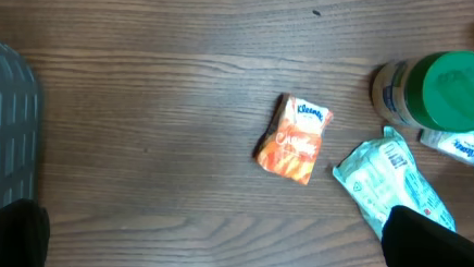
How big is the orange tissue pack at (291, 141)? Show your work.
True size ~ 7.3 cm
Opposite edges: (279, 175), (306, 101)
Size in pixels = sqrt((306 - 279)**2 + (175 - 101)**2) = 79 px
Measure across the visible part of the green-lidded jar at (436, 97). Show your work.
True size ~ 6.1 cm
Opposite edges: (436, 53), (436, 130)
Size in pixels = 130 - 53 = 77 px
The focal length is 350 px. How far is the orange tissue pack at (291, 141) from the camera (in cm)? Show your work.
Distance = focal length * true size / size in pixels = 350 * 7.3 / 79 = 32.3 cm
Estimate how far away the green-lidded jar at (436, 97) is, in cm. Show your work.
Distance = focal length * true size / size in pixels = 350 * 6.1 / 77 = 27.7 cm
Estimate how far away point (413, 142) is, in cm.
36.3
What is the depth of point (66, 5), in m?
0.349
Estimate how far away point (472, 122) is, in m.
0.278
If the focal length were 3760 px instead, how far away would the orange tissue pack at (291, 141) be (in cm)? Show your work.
Distance = focal length * true size / size in pixels = 3760 * 7.3 / 79 = 347.4 cm
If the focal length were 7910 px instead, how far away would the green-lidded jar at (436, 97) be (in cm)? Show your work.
Distance = focal length * true size / size in pixels = 7910 * 6.1 / 77 = 626.6 cm
